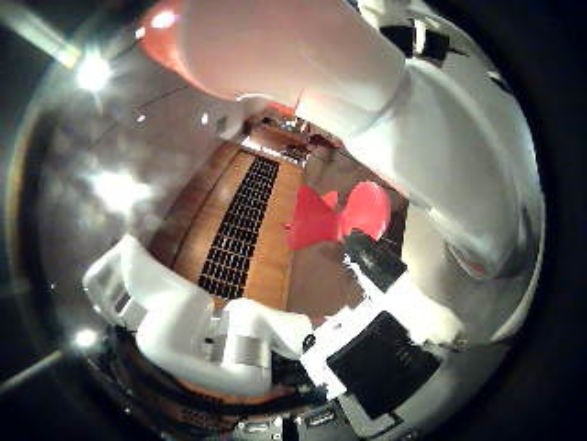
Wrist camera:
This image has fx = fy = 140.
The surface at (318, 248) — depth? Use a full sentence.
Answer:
The picture puts the surface at (318, 248) at a depth of 2.04 metres.
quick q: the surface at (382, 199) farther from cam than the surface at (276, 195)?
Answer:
Nope.
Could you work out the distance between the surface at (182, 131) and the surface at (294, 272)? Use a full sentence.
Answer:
distance from the surface at (182, 131) to the surface at (294, 272) is roughly 3.46 metres
